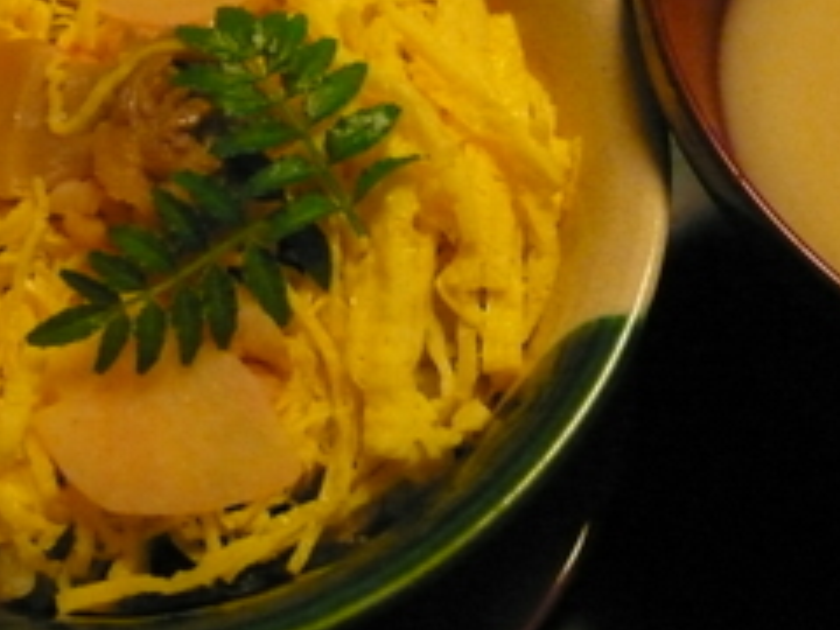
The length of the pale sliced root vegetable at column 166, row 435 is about 0.03 metres.
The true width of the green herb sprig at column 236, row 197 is 0.03 metres.
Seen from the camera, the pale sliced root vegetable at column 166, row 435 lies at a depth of 0.26 metres.
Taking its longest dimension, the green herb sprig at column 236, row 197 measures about 0.05 metres.
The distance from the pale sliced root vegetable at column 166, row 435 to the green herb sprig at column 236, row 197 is 0.03 metres.
